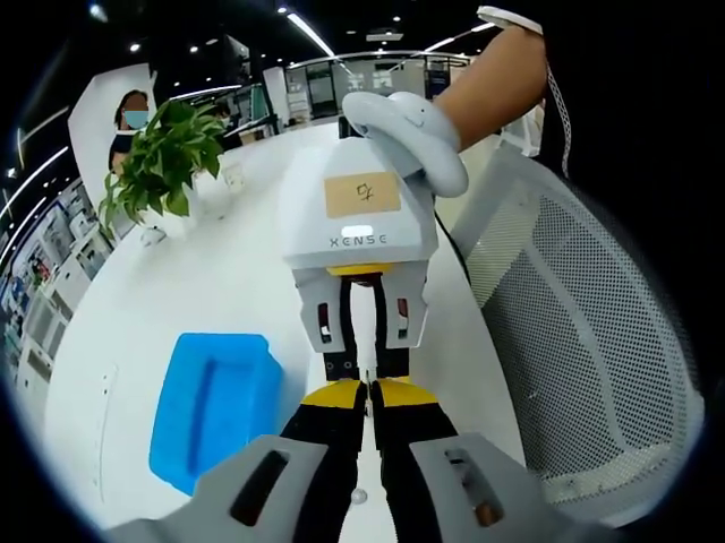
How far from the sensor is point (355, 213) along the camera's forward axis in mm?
76

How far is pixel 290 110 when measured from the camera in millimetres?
5105

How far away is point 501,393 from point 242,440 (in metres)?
0.25

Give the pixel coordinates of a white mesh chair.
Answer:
(589, 341)

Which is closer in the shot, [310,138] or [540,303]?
[540,303]

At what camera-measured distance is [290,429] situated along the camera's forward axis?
61 mm

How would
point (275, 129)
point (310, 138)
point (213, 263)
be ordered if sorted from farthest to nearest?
point (275, 129)
point (310, 138)
point (213, 263)

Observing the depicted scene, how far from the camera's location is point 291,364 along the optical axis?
9.05 inches

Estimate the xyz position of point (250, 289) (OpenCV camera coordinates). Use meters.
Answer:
(-0.169, 0.023, 0.316)

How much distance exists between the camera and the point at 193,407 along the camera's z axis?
7.05 inches

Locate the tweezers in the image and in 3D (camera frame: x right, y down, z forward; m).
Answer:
[365, 360], at (-0.003, 0.087, 0.228)

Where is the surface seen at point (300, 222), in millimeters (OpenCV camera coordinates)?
(-23, -17, 77)

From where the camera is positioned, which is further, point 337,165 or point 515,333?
point 515,333

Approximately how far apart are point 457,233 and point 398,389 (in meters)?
0.30

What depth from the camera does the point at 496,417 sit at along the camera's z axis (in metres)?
0.17

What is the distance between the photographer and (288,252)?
78 millimetres

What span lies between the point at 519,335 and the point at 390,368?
0.19 m

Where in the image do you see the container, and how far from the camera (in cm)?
(216,408), 18.7 cm

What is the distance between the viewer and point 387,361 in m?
0.15

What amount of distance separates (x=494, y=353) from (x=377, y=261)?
202 mm
